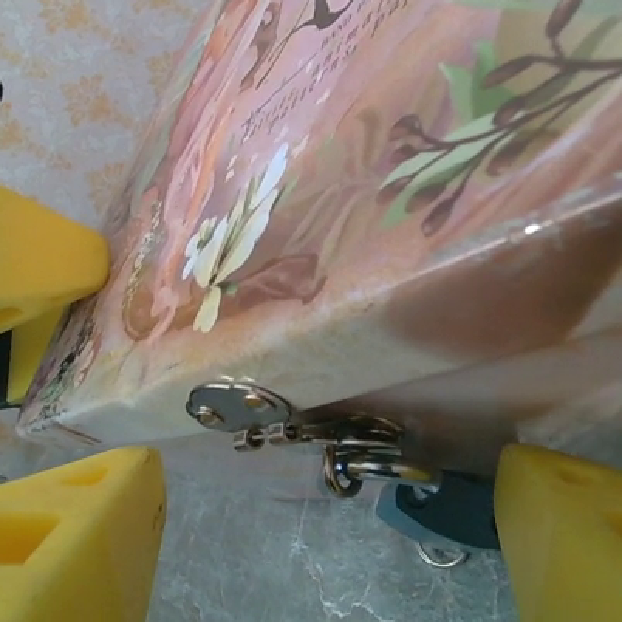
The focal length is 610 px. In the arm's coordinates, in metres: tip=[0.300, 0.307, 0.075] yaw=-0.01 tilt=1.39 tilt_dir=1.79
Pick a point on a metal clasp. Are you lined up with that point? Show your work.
Metal clasp: at (232, 407)
Spot straight below the gripper: (330, 473)
Gap right in the picture ≈ 0.002 m
Gap up in the picture ≈ 0.003 m
Picture right, in the arm's axes = (cos(yaw), sin(yaw)) = (cos(-0.01), sin(-0.01)) = (1.000, -0.010)
Picture up, in the arm's axes = (-sin(yaw), cos(yaw)) = (0.010, 1.000)
Move = gap right × picture right + gap up × picture up = 0.002 × (1.000, -0.010) + 0.003 × (0.010, 1.000) = (0.002, 0.003) m
Target = tip + move = (0.300, 0.307) + (0.002, 0.003) = (0.302, 0.310) m
Distance to move = √(0.002² + 0.003²) = 0.004 m
Lined up (within 0.02 m)? 0.004 < 0.02, so yes
